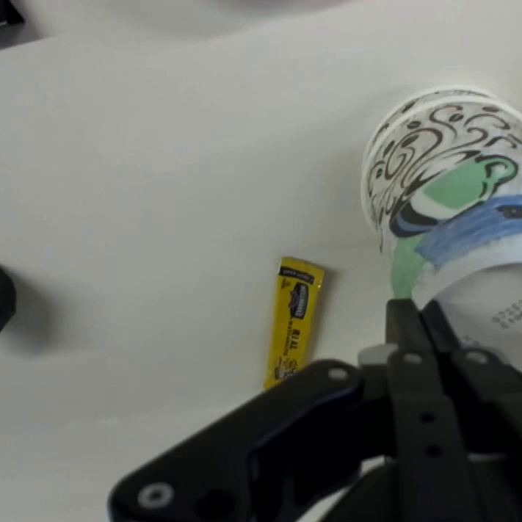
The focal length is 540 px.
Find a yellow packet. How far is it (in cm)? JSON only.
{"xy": [298, 276], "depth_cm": 32.1}
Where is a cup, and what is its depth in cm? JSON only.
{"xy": [465, 210], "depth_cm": 17.6}
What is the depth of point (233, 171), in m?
0.29
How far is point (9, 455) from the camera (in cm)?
44.7
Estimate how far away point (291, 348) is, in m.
0.35
